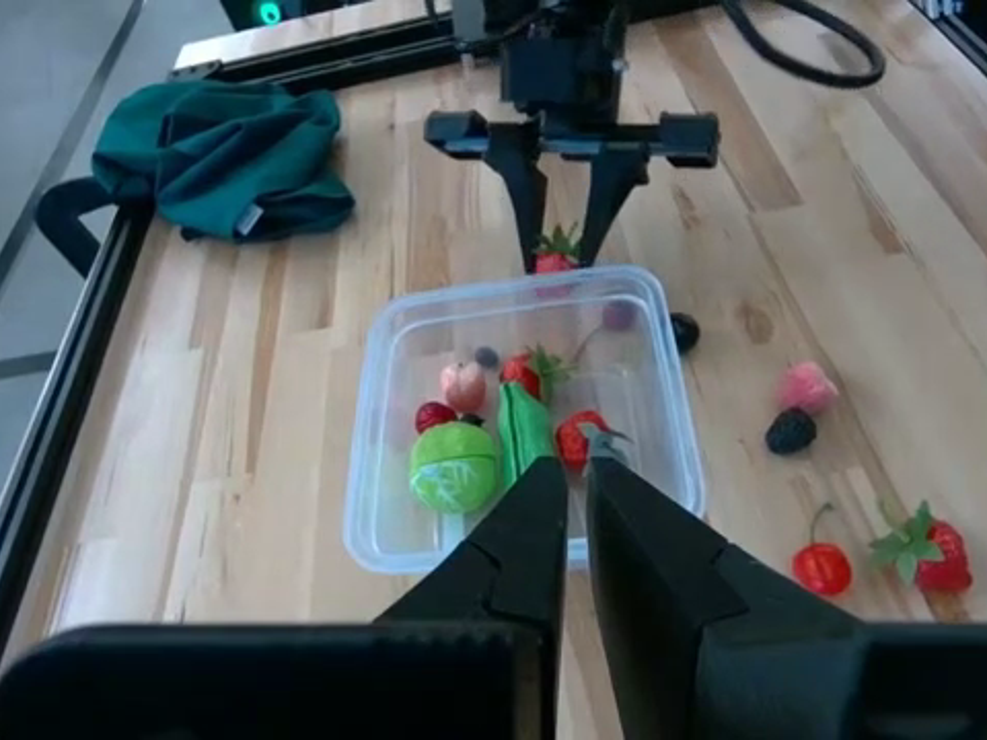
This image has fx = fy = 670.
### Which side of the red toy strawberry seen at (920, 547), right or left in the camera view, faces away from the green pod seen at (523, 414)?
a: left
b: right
b: right

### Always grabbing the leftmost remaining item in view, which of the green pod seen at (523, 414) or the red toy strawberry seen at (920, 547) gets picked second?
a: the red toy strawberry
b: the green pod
a: the red toy strawberry

